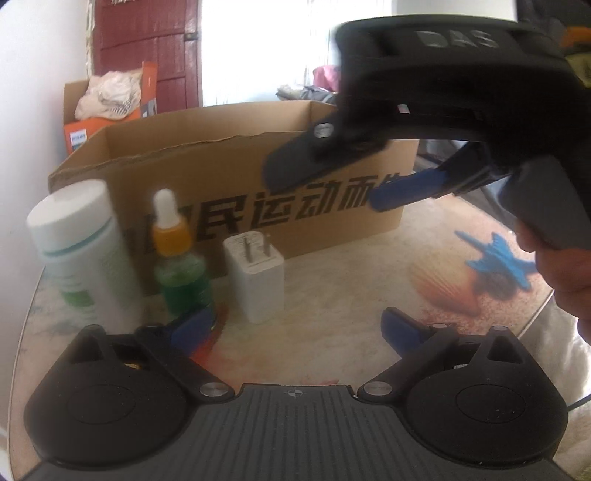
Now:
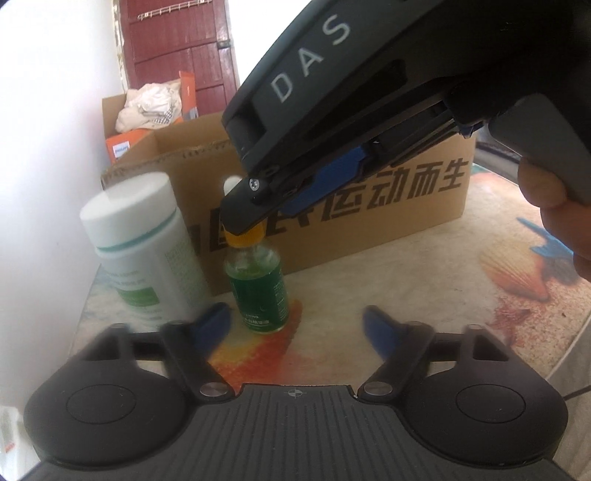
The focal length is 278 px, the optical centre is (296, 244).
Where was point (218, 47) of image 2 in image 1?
[185, 39]
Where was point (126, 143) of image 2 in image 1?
[83, 131]
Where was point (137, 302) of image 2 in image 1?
[76, 303]
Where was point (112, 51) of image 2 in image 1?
[81, 34]
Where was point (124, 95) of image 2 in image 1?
[87, 81]
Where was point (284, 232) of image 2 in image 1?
[213, 239]
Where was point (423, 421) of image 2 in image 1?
on the gripper
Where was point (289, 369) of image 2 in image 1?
[212, 368]
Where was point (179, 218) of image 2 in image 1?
[114, 224]
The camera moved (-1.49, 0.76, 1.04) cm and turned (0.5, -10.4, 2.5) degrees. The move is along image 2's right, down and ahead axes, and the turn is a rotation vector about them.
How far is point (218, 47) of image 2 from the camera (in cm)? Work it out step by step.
In image 1: (185, 39)
Lens distortion: too large to triangulate
Depth ≈ 150.1 cm
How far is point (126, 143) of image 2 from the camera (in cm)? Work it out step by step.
In image 1: (83, 131)
Lens distortion: too large to triangulate
Depth ≈ 104.7 cm
